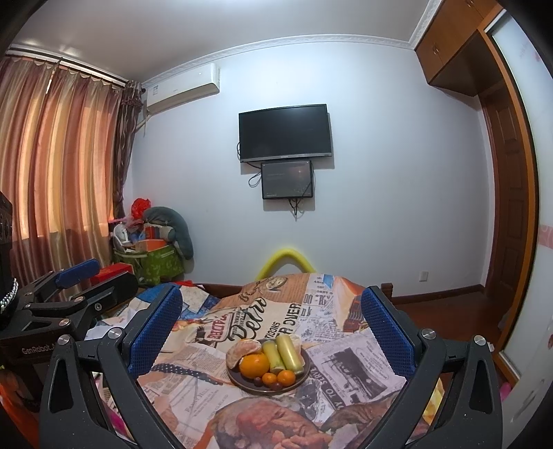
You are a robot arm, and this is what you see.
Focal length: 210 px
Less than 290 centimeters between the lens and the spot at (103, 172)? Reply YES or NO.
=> YES
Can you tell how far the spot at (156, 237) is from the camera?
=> About 172 centimeters
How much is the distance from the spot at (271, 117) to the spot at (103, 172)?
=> About 166 centimeters
